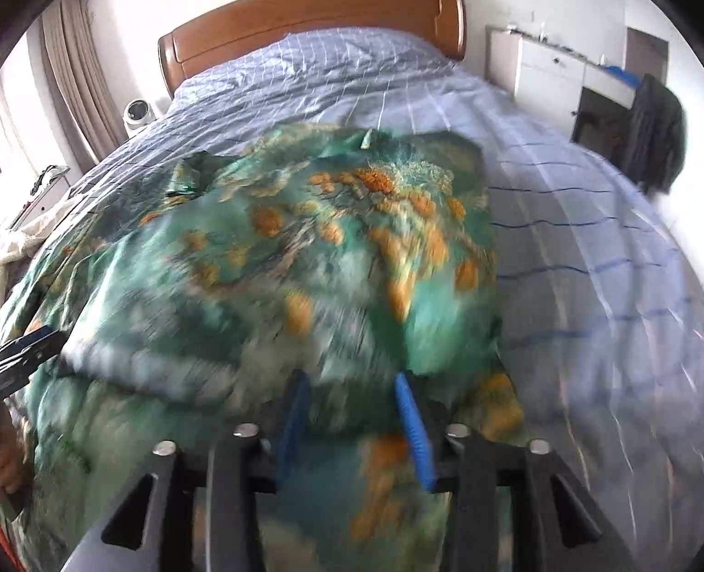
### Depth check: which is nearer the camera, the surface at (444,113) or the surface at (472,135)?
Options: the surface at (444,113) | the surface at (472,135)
the surface at (472,135)

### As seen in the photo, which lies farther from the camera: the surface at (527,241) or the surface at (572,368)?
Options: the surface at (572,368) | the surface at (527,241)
the surface at (527,241)

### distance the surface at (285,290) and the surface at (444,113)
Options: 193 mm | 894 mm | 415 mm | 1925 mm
415 mm

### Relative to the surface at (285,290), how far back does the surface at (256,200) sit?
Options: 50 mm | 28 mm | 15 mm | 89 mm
50 mm

